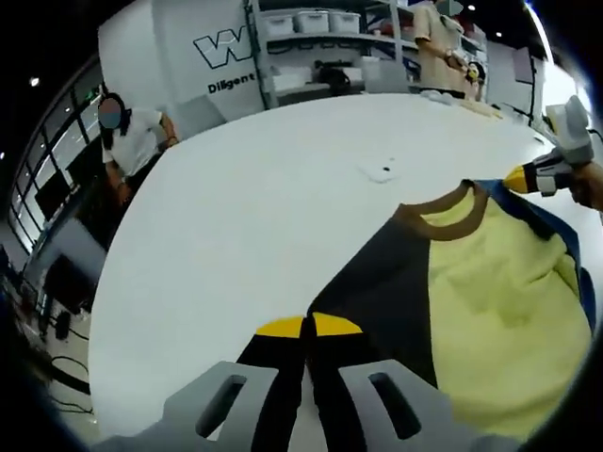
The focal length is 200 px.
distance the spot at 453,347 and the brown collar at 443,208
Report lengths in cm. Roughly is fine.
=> 15 cm
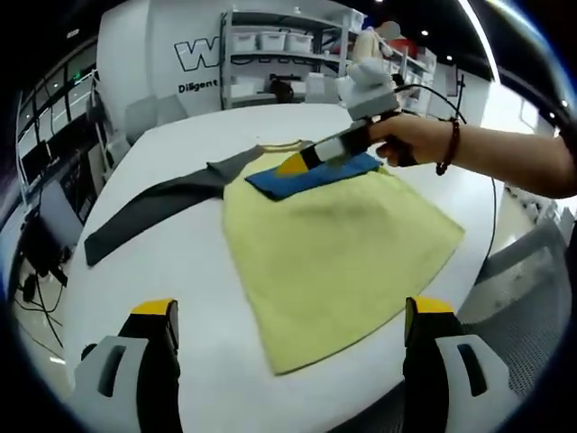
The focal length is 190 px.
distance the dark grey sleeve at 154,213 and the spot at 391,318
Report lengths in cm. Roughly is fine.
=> 36 cm
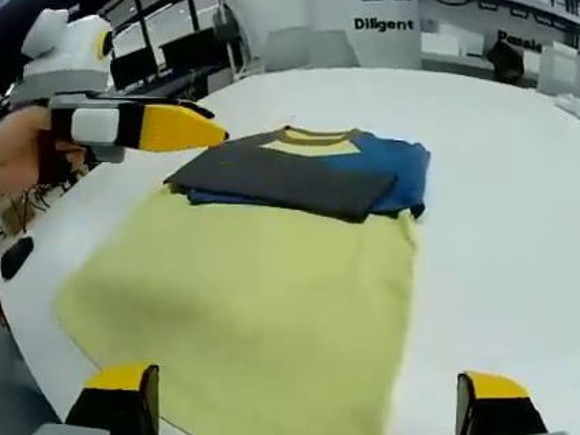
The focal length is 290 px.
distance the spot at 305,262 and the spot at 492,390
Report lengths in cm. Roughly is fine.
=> 18 cm
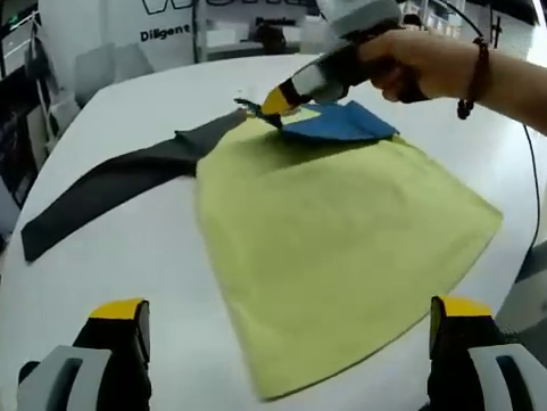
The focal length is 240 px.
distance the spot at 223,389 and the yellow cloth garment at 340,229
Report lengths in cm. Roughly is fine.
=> 18 cm
